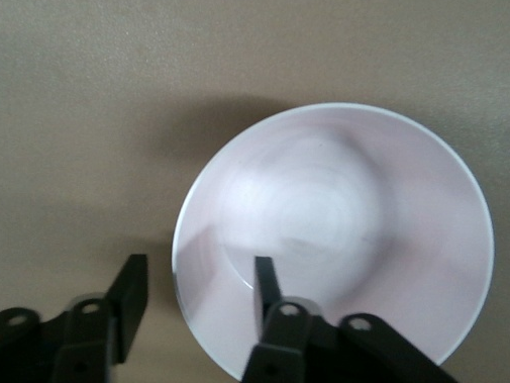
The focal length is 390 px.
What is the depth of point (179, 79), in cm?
17.8
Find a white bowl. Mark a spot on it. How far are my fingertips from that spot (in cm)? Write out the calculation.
Where the fingertips would meet: pixel (199, 292), depth ≈ 16.4 cm
White bowl: pixel (366, 210), depth ≈ 18.1 cm
Ahead = object depth − fingertip depth = 18.1 − 16.4 = 1.7 cm
Right of the fingertips ≈ 7.6 cm
Down from the fingertips ≈ -3.2 cm
Distance = √(ahead² + right² + down²) = √(1.7² + 7.6² + (-3.2)²) = 8.4 cm
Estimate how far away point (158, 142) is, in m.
0.182
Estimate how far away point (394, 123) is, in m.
0.141
